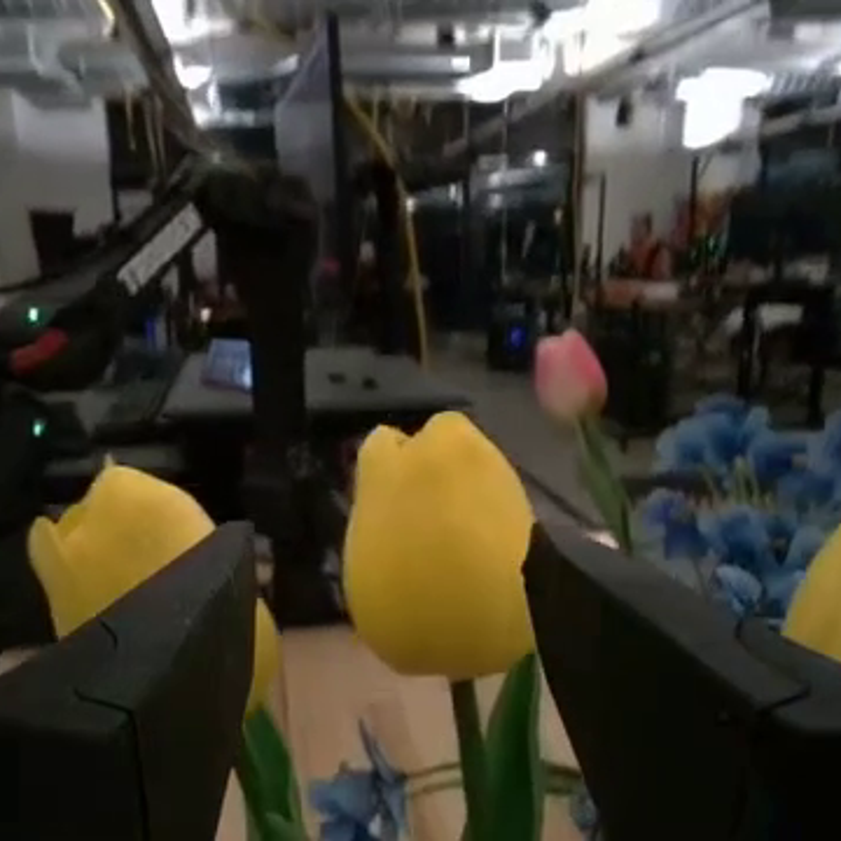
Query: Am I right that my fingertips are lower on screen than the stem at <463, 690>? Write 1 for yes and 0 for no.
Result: 0.
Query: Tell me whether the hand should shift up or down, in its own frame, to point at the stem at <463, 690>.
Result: For pointing at the stem at <463, 690>, the required vertical shift in the gripper's frame is down.
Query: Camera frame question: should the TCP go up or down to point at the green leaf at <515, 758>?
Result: Move the hand down.
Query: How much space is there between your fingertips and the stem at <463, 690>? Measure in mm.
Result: About 46 mm from the stem at <463, 690>.
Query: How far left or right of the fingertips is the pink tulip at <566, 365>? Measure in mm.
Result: 113 mm to the right to line up with the pink tulip at <566, 365>.
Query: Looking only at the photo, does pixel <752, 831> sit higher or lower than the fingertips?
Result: In the photo, pixel <752, 831> appears lower than the fingertips.
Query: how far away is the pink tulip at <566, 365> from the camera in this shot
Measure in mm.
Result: Around 394 mm.
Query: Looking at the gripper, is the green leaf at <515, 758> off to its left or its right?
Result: Right!
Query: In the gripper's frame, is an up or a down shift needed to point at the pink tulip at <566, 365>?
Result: To aim directly at the pink tulip at <566, 365>, the end effector must shift, in its own frame, down.
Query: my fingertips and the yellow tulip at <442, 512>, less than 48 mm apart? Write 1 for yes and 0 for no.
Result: 1
